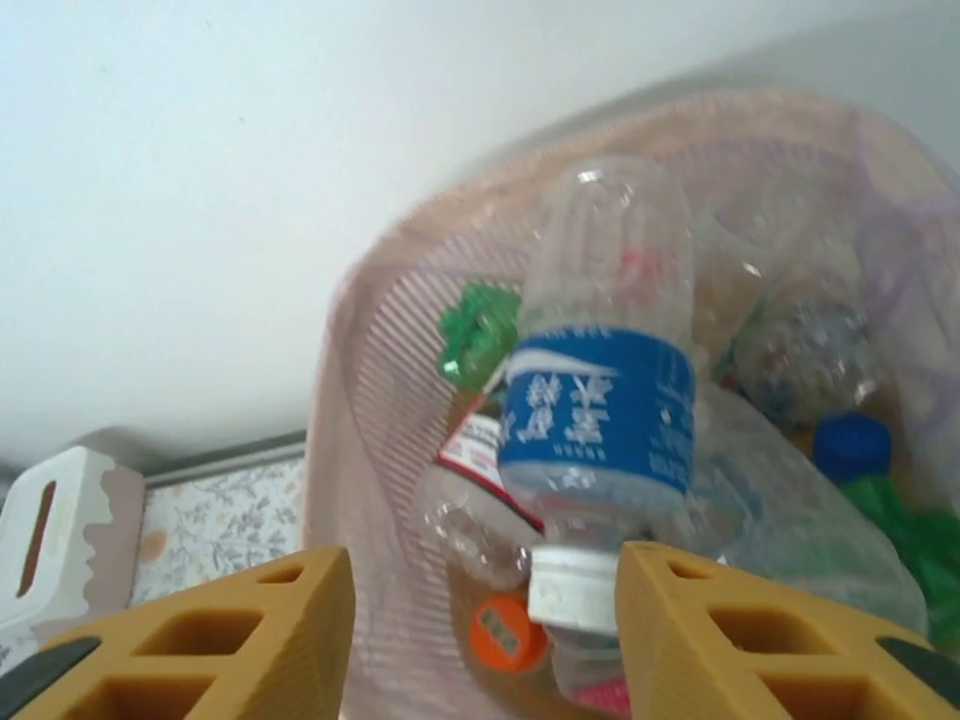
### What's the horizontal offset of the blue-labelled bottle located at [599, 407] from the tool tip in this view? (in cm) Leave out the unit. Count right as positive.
+3.4

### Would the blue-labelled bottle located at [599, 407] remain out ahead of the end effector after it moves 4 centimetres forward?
yes

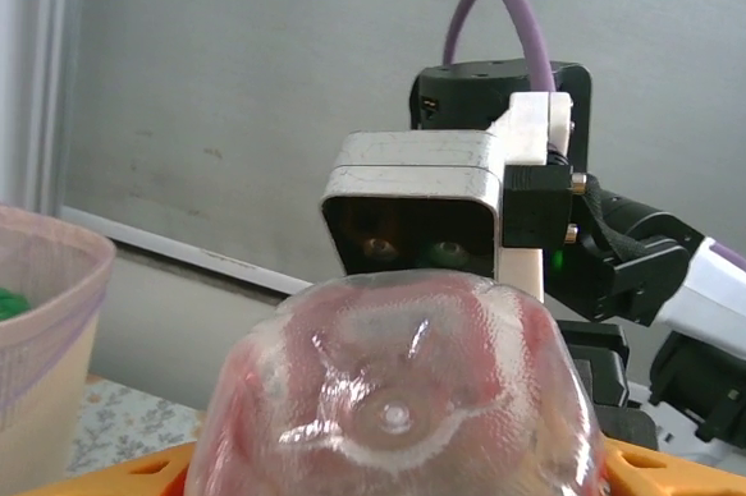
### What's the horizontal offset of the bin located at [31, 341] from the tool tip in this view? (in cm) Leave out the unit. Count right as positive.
-25.9

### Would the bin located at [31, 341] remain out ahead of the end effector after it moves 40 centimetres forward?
no

